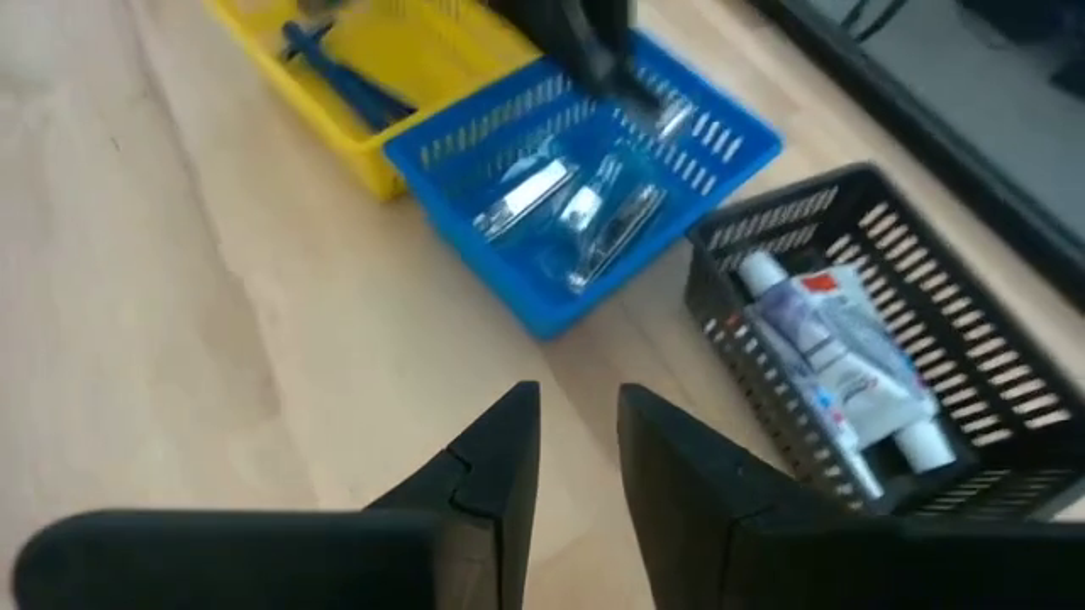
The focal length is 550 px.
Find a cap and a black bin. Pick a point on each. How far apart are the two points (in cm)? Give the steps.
Cap: at (921, 439), depth ≈ 23.2 cm
Black bin: at (838, 219), depth ≈ 27.8 cm
Offset in the image plane ≈ 10.2 cm
Depth offset = 27.8 - 23.2 = 4.6 cm
Total distance = √(offset in the image plane² + depth offset²) = √(10.2² + 4.6²) = 11.2 cm
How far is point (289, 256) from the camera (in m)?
0.27
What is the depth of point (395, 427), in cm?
23.5
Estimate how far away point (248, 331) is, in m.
0.25
